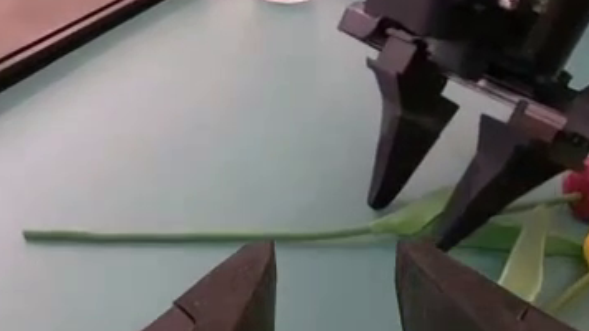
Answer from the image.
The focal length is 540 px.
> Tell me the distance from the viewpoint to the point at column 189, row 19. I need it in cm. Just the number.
45.9
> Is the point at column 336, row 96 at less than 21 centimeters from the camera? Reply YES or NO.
NO
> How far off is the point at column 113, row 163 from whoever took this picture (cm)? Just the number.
31.1
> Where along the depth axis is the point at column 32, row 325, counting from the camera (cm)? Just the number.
22.7
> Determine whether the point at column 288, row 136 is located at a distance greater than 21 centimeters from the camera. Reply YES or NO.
YES
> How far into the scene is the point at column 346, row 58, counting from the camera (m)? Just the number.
0.420
